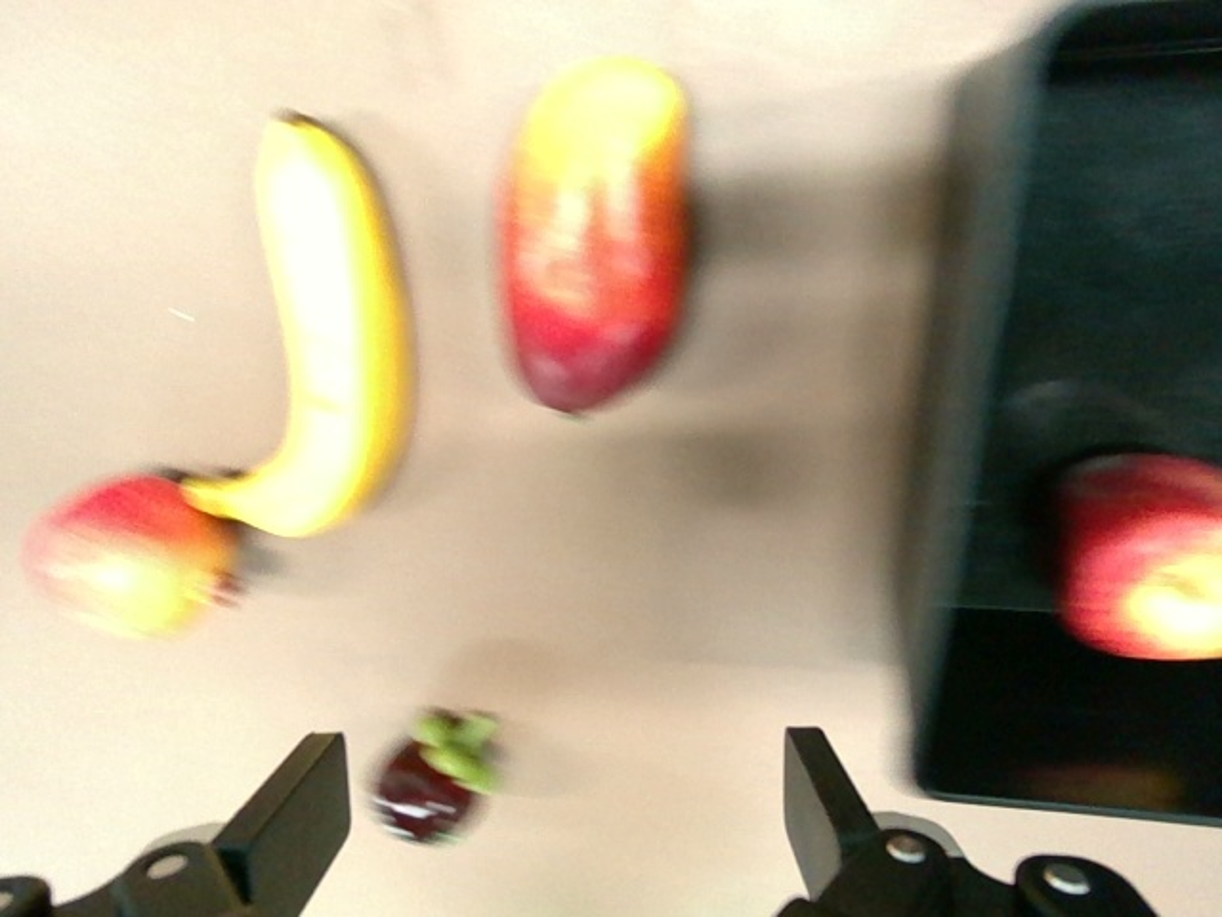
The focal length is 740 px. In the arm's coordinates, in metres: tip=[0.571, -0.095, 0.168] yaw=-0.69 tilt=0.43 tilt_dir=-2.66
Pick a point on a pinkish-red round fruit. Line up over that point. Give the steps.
Pinkish-red round fruit: pixel (125, 556)
Going straight down, the gripper lands at: (662, 424)
Offset right in the image ≈ -0.234 m
Offset up in the image ≈ -0.052 m
Image right, in the arm's axes = (cos(yaw), sin(yaw)) = (cos(-0.69), sin(-0.69)) = (0.771, -0.637)
Image up, in the arm's axes = (-sin(yaw), cos(yaw)) = (0.637, 0.771)
Move = offset right × image right + offset up × image up = -0.234 × (0.771, -0.637) + (-0.052) × (0.637, 0.771) = (-0.214, 0.109) m
Target = tip + move = (0.571, -0.095) + (-0.214, 0.109) = (0.357, 0.014) m
Distance to move = √((-0.214)² + 0.109²) = 0.240 m
Lined up already (within 0.02 m)? 0.240 ≥ 0.02, so no
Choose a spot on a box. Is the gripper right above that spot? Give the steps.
Box: pixel (1070, 287)
Going straight down, the gripper lands at: (662, 424)
Offset right in the image ≈ 0.147 m
Offset up in the image ≈ 0.063 m
Image right, in the arm's axes = (cos(yaw), sin(yaw)) = (cos(-0.69), sin(-0.69)) = (0.771, -0.637)
Image up, in the arm's axes = (-sin(yaw), cos(yaw)) = (0.637, 0.771)
Move = offset right × image right + offset up × image up = 0.147 × (0.771, -0.637) + 0.063 × (0.637, 0.771) = (0.153, -0.045) m
Target = tip + move = (0.571, -0.095) + (0.153, -0.045) = (0.724, -0.140) m
Distance to move = √(0.153² + (-0.045)²) = 0.159 m
Lined up (within 0.02 m)? 0.159 ≥ 0.02, so no
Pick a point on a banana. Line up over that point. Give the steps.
Banana: pixel (337, 402)
Going straight down, the gripper lands at: (662, 424)
Offset right in the image ≈ -0.130 m
Offset up in the image ≈ 0.017 m
Image right, in the arm's axes = (cos(yaw), sin(yaw)) = (cos(-0.69), sin(-0.69)) = (0.771, -0.637)
Image up, in the arm's axes = (-sin(yaw), cos(yaw)) = (0.637, 0.771)
Move = offset right × image right + offset up × image up = -0.130 × (0.771, -0.637) + 0.017 × (0.637, 0.771) = (-0.089, 0.096) m
Target = tip + move = (0.571, -0.095) + (-0.089, 0.096) = (0.482, 0.001) m
Distance to move = √((-0.089)² + 0.096²) = 0.131 m
Lined up already (within 0.02 m)? 0.131 ≥ 0.02, so no
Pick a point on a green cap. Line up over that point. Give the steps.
Green cap: pixel (438, 776)
Going straight down, the gripper lands at: (662, 424)
Offset right in the image ≈ -0.112 m
Offset up in the image ≈ -0.192 m
Image right, in the arm's axes = (cos(yaw), sin(yaw)) = (cos(-0.69), sin(-0.69)) = (0.771, -0.637)
Image up, in the arm's axes = (-sin(yaw), cos(yaw)) = (0.637, 0.771)
Move = offset right × image right + offset up × image up = -0.112 × (0.771, -0.637) + (-0.192) × (0.637, 0.771) = (-0.209, -0.077) m
Target = tip + move = (0.571, -0.095) + (-0.209, -0.077) = (0.362, -0.172) m
Distance to move = √((-0.209)² + (-0.077)²) = 0.223 m
Lined up already (within 0.02 m)? 0.223 ≥ 0.02, so no
